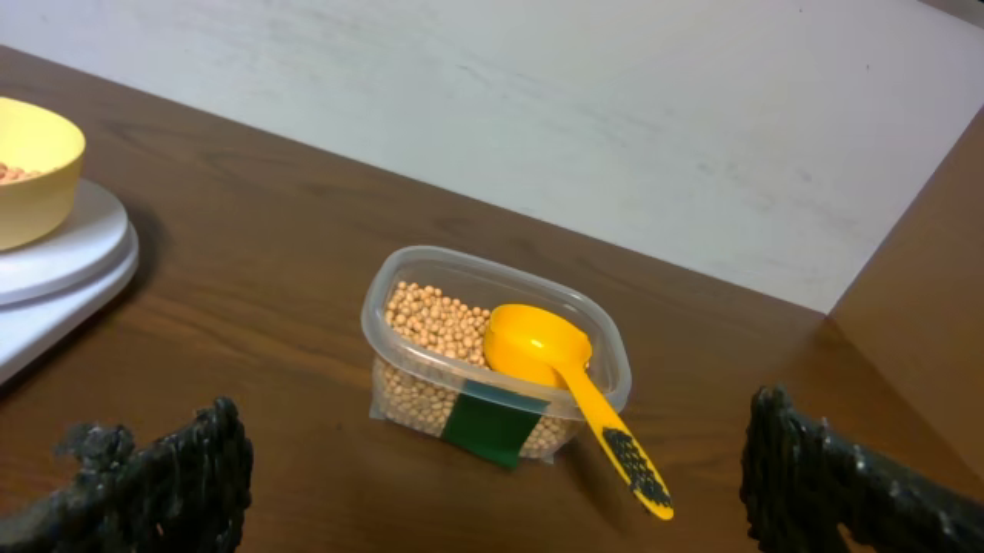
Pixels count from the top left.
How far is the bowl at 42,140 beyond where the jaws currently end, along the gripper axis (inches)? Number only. 9.1
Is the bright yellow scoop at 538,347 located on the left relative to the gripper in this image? Nope
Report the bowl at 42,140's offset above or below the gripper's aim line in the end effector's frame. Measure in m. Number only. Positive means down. -0.021
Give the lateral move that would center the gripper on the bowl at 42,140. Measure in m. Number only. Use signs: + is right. -0.270
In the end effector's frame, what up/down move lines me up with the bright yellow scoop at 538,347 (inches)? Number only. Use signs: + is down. 3.4
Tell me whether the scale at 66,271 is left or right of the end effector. left
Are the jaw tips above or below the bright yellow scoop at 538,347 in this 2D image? Below
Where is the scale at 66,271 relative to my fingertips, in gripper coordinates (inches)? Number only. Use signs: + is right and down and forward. -8.9, 1.5, 6.6
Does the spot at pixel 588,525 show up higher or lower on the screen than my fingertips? Lower
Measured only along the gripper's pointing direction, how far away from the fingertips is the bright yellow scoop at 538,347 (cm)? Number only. 17.2
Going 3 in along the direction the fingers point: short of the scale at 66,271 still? Yep
